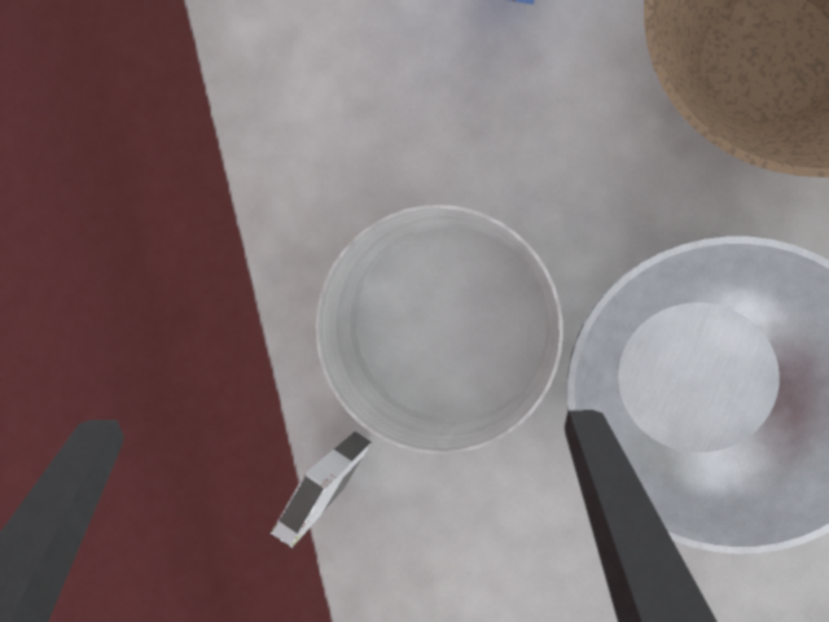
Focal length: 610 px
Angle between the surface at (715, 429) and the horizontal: 0°
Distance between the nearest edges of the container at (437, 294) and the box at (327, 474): 2.5 cm
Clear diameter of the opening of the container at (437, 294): 11.3 cm
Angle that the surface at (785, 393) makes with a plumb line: 52°
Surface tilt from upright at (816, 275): 7°
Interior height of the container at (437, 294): 5.3 cm
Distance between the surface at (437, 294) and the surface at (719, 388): 15.5 cm
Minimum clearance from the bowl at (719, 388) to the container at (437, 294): 0.5 cm
